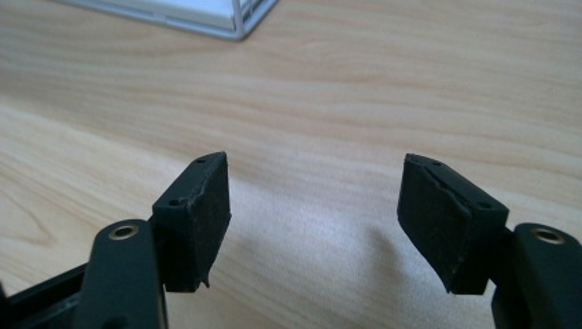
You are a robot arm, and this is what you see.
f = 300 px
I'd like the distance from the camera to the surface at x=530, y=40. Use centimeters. 19cm
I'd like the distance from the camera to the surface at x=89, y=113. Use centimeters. 15cm
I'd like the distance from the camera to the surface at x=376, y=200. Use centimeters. 12cm
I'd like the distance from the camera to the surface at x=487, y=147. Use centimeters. 14cm
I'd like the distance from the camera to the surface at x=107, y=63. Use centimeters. 18cm
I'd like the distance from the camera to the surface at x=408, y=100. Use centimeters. 16cm
